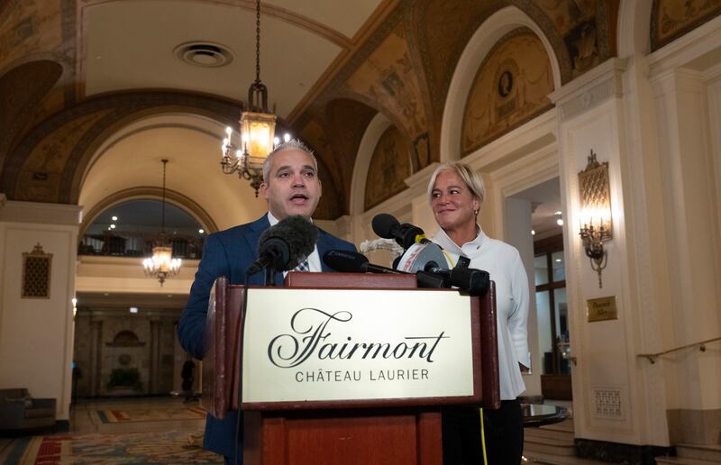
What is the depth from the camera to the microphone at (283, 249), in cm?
136.7
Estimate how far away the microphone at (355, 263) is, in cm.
155.1
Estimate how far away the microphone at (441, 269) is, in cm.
152.9
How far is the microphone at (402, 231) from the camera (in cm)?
181.5
